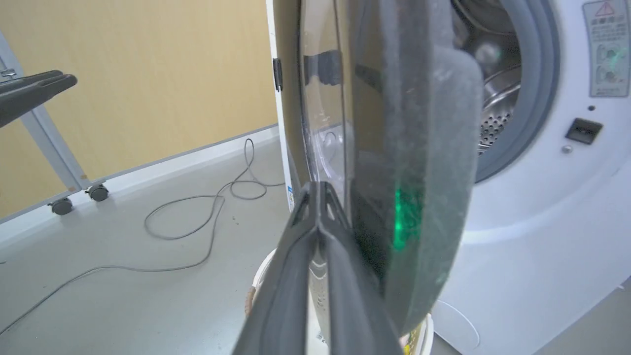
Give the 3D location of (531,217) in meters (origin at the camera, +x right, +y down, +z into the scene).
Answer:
(0.264, 0.050, 0.282)

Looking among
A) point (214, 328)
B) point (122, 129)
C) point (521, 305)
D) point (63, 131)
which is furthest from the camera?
point (122, 129)

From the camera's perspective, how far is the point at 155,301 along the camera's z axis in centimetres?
59.0

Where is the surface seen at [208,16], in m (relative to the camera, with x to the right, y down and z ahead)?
(-0.390, -0.593, 0.874)

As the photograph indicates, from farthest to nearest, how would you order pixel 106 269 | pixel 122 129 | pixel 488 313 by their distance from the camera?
pixel 122 129 > pixel 106 269 > pixel 488 313

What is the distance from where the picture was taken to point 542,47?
22.1 cm

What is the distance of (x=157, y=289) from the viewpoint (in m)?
0.620

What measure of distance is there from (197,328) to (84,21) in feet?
2.985

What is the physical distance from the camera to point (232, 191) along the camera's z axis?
3.142 ft

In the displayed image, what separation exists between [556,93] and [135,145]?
116.7cm

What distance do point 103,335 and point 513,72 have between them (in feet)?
2.936

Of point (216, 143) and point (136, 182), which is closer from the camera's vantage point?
point (136, 182)

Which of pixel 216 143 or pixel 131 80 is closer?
pixel 131 80

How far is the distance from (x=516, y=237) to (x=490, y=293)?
12.0 centimetres

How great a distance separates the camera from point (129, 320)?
55.0cm

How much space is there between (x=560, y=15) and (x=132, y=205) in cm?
118.0

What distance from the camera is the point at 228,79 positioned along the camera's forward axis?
1.037m

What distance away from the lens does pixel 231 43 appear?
973mm

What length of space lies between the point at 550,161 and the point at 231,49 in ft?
3.517

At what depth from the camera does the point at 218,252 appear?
71.8 centimetres

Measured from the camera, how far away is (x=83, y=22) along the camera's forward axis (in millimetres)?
664

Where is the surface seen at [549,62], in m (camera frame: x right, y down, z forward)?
(0.231, -0.111, 0.223)

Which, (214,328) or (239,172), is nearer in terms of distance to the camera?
(214,328)
